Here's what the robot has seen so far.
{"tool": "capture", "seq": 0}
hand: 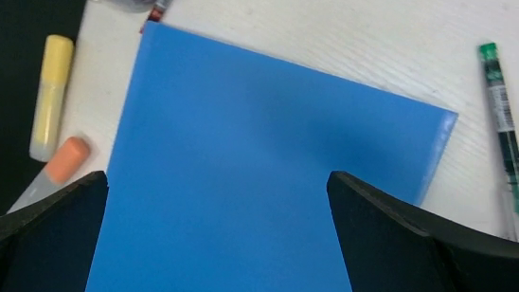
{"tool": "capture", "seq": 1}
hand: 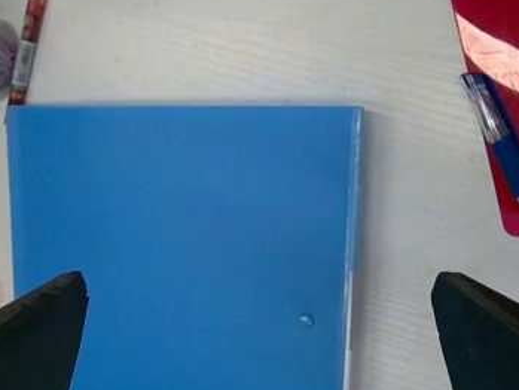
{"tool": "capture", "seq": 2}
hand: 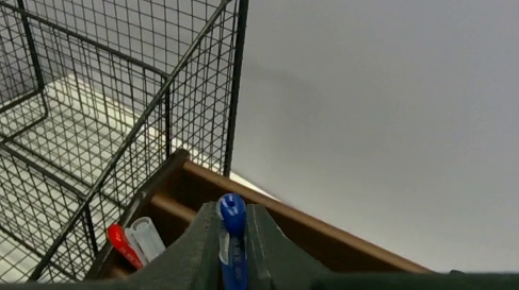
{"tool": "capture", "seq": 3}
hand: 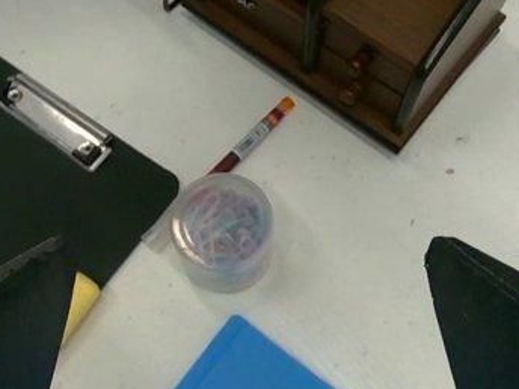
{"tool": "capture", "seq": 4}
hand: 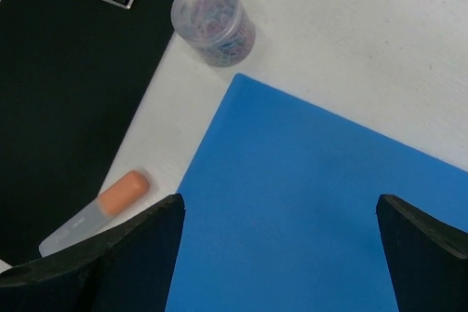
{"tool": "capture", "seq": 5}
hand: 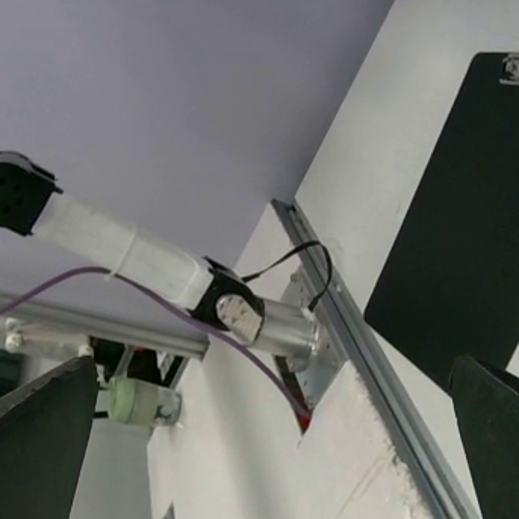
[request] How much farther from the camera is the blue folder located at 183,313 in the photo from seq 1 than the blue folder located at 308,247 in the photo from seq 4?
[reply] 52 millimetres
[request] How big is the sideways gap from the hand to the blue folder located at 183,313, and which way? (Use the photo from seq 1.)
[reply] left by 46 millimetres
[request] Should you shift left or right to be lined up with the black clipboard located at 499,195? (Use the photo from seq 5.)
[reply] right
